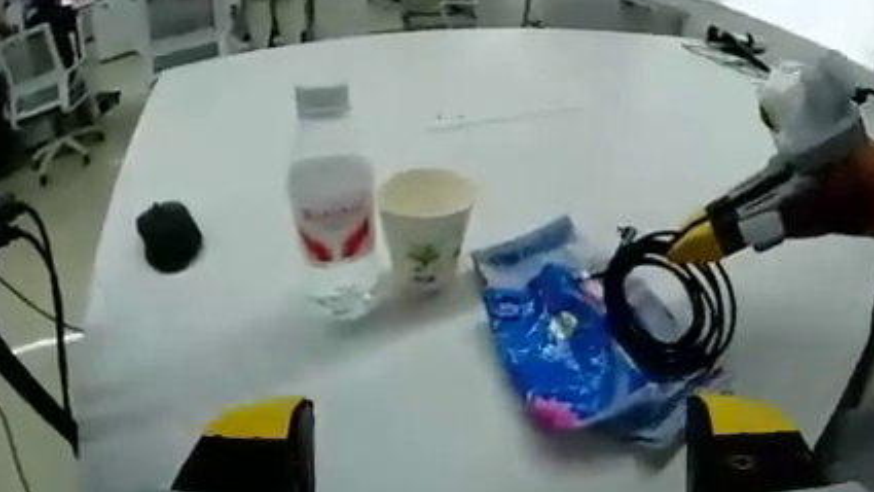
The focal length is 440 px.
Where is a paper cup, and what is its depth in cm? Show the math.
Location: (424, 202)
Opposite edges: (427, 169), (427, 291)
Size in the image = 291 - 169 = 122 px
True size ≈ 9.6 cm
Distance from the camera = focal length × true size / size in the image = 440 × 9.6 / 122 = 34.6 cm
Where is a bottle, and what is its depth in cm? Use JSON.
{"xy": [332, 182], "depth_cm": 24.6}
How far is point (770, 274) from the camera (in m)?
0.415
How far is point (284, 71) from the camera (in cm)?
77.4
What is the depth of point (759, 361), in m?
0.314
